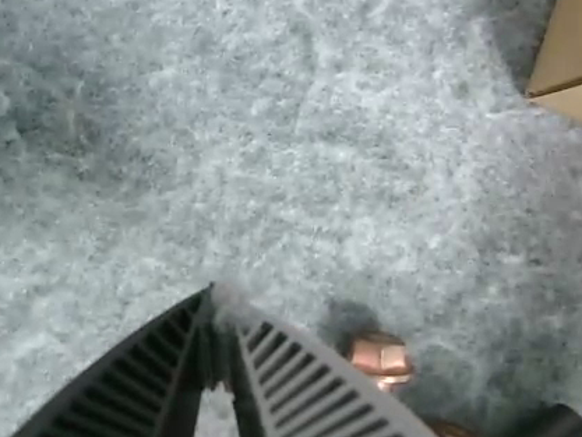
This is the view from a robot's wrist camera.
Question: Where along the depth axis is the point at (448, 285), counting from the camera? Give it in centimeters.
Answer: It's about 18.1 centimeters away.

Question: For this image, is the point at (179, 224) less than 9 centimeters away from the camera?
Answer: No.

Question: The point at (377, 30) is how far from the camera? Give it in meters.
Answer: The camera is 0.179 meters from the point at (377, 30).

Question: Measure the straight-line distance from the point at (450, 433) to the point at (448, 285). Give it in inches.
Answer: Approximately 1.6 inches.

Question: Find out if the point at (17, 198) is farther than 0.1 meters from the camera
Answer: Yes.

